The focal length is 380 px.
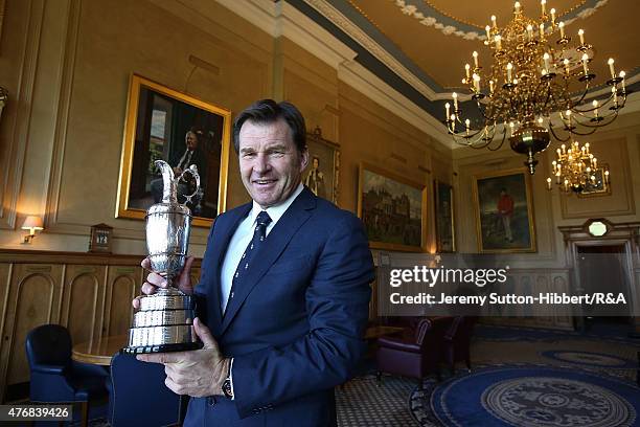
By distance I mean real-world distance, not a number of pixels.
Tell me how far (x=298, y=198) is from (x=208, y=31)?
5.30 meters

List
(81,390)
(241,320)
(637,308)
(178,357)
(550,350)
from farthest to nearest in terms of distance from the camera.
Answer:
(637,308) → (550,350) → (81,390) → (241,320) → (178,357)

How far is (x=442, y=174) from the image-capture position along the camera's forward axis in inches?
477

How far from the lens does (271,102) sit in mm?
1161

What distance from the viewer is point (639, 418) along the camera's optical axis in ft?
13.0

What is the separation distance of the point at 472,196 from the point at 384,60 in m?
6.15

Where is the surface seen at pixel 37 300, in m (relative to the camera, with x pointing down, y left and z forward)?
(0.86, 2.77, 3.75)

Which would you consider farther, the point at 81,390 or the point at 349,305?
the point at 81,390

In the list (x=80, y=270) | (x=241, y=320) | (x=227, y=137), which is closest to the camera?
(x=241, y=320)

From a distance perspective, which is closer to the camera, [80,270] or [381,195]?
[80,270]

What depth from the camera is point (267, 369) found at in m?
0.91

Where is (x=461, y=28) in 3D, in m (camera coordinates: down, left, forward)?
(-3.53, -2.71, 7.32)

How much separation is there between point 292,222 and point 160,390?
193 cm

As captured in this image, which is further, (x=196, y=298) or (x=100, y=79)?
(x=100, y=79)

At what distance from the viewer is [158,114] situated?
484 cm

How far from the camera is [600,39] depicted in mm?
7652

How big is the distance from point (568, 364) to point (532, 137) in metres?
4.18

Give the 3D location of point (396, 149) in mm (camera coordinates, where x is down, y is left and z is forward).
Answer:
(-1676, -2003, 9969)

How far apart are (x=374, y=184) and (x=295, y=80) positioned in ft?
10.6

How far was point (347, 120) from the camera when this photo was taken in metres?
8.39

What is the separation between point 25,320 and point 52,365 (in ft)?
3.21

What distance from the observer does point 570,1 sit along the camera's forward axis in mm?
6492

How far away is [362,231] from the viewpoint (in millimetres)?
1093
